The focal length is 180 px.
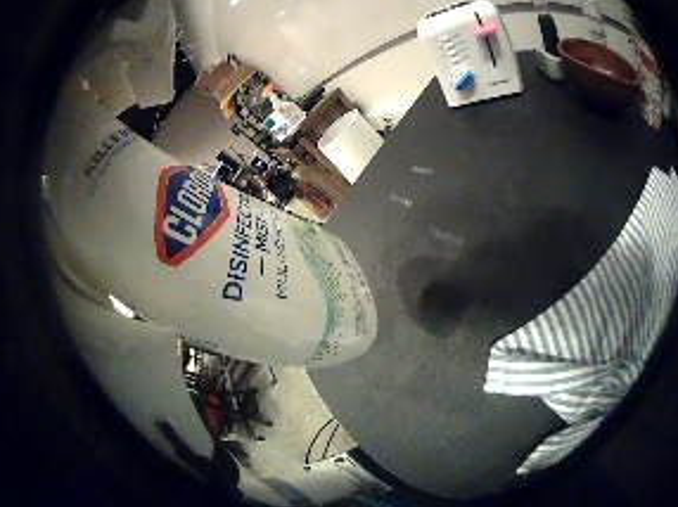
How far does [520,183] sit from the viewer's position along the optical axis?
139mm

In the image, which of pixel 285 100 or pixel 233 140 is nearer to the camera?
pixel 285 100

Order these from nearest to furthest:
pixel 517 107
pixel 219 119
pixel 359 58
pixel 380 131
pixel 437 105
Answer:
pixel 517 107 → pixel 437 105 → pixel 359 58 → pixel 380 131 → pixel 219 119

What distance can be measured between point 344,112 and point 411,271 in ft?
3.559

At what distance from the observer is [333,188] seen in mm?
1124

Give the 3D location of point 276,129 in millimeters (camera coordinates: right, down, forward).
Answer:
(-415, -720, 887)

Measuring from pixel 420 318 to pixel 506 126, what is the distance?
316mm

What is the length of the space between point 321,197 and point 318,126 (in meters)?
0.916

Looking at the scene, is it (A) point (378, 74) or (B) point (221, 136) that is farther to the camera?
(B) point (221, 136)

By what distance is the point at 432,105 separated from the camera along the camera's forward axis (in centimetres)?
28.0

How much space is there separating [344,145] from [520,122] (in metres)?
0.731

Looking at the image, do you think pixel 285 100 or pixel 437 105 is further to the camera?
pixel 285 100

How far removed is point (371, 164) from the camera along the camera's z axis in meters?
0.359

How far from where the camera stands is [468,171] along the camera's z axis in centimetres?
19.6

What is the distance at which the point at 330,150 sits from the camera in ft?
2.532

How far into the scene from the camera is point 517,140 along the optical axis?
140mm

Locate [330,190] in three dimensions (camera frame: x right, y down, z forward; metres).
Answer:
(-0.062, -0.409, 1.137)

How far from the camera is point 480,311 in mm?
152

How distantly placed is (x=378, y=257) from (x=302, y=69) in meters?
1.428

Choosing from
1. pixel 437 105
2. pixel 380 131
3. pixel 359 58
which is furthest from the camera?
pixel 380 131

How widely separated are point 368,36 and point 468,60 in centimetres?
64.4

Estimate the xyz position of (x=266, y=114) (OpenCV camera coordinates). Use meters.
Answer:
(-0.531, -0.877, 0.921)

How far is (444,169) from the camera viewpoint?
226mm
